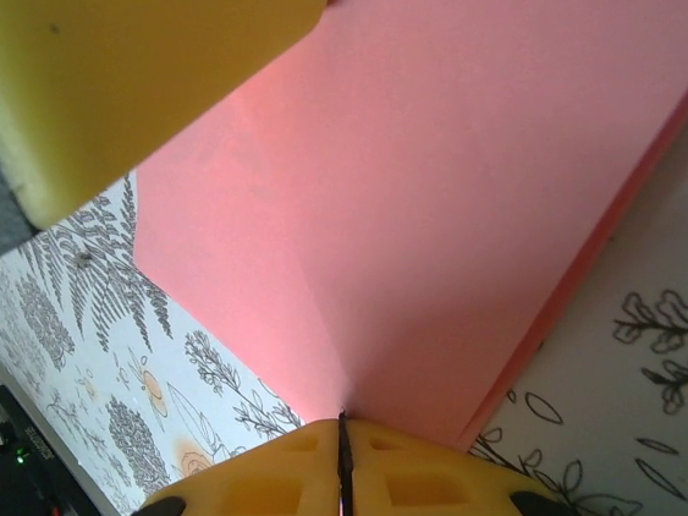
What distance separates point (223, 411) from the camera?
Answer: about 0.128 m
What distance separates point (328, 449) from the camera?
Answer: about 0.076 m
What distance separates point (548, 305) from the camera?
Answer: about 0.057 m
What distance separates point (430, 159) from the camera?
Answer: about 0.061 m
